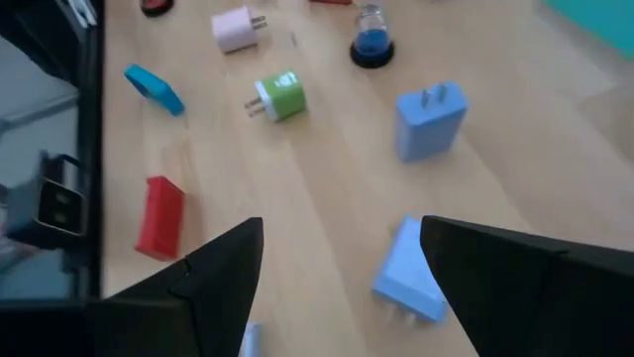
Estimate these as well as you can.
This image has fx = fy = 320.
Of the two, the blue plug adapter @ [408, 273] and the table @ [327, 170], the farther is the table.
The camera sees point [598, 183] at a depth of 9.3 in.
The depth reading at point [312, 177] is 11.0 in.
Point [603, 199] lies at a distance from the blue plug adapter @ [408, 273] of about 6.2 in.
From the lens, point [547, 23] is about 12.4 in away.
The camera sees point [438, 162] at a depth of 10.5 in.
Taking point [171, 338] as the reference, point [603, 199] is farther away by 7.0 in.
